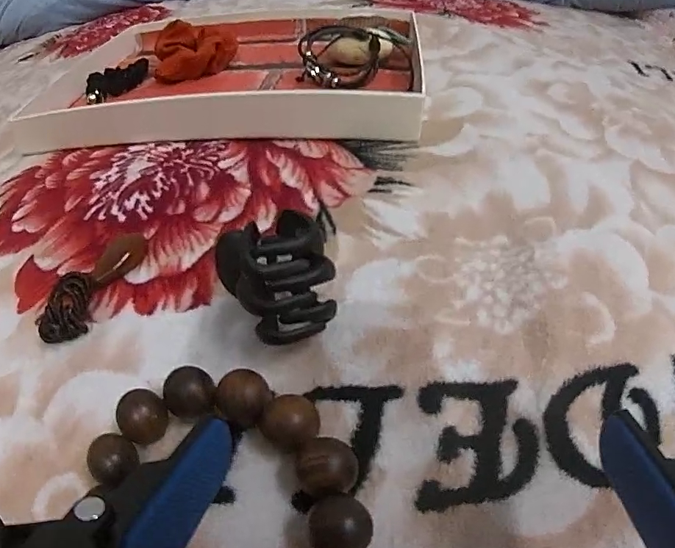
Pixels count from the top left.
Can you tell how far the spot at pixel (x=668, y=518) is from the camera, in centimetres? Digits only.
6.0

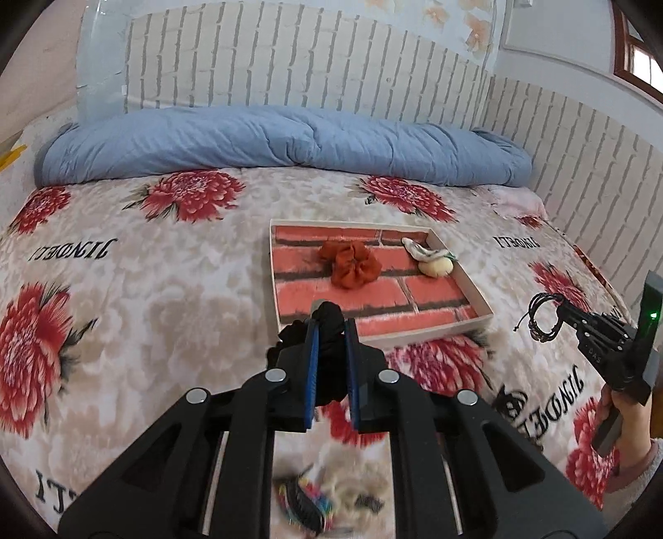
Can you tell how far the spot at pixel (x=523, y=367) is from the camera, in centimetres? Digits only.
30.6

